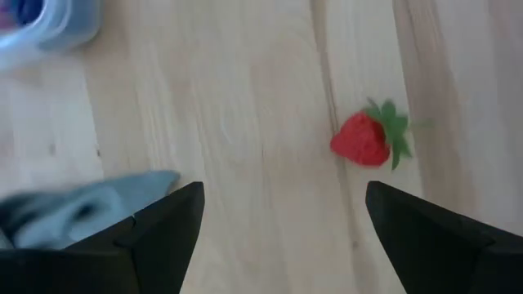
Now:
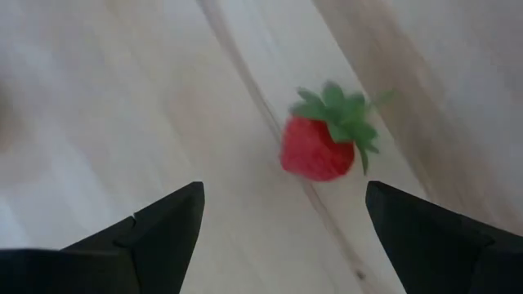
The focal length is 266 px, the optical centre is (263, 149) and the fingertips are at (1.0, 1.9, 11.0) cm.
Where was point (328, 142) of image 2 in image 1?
[378, 139]
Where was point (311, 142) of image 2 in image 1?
[367, 135]
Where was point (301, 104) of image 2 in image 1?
[368, 106]
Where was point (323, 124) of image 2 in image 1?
[379, 125]
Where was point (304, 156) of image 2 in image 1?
[358, 144]
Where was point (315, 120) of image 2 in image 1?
[375, 123]
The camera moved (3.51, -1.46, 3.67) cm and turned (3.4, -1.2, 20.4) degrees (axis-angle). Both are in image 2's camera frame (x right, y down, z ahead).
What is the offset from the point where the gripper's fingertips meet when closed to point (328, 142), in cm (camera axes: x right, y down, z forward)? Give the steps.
Same point in image 1: (378, 139)
Lens distortion: small
Without the rotation = (378, 139) rotated by (-3.4, 1.2, -20.4) degrees = (376, 114)
Disparity in x = 376 − 328 = 48 px
Pixels from centre = 376 − 263 = 113 px
Depth = (focal length × move right − pixels from centre × move ahead) / disparity = (266 × 3.51 − 113 × 3.67) / 48 = (933.66 − 414.71) / 48 = 518.95 / 48 = 10.8 cm
Right of the camera = (x − centre x) × depth / focal length = (328 − 263) × 10.8 / 266 = 2.6 cm
Down from the camera = (y − centre y) × depth / focal length = (142 − 149) × 10.8 / 266 = -0.3 cm
Offset = (right, down, depth) − fingertips = (2.6, -0.3, 10.8) − (1.0, 1.9, 11.0) = (1.6, -2.2, -0.2) cm
Between the fingers? no
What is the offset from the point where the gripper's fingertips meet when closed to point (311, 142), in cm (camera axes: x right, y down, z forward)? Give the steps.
Same point in image 1: (367, 135)
Lens distortion: small
Without the rotation = (367, 135) rotated by (-3.4, 1.2, -20.4) degrees = (364, 114)
Disparity in x = 364 − 311 = 53 px
Pixels from centre = 364 − 263 = 101 px
Depth = (focal length × move right − pixels from centre × move ahead) / disparity = (266 × 3.51 − 101 × 3.67) / 53 = (933.66 − 370.67) / 53 = 562.99 / 53 = 10.6 cm
Right of the camera = (x − centre x) × depth / focal length = (311 − 263) × 10.6 / 266 = 1.9 cm
Down from the camera = (y − centre y) × depth / focal length = (142 − 149) × 10.6 / 266 = -0.3 cm
Offset = (right, down, depth) − fingertips = (1.9, -0.3, 10.6) − (1.0, 1.9, 11.0) = (0.9, -2.2, -0.4) cm
Between the fingers? no
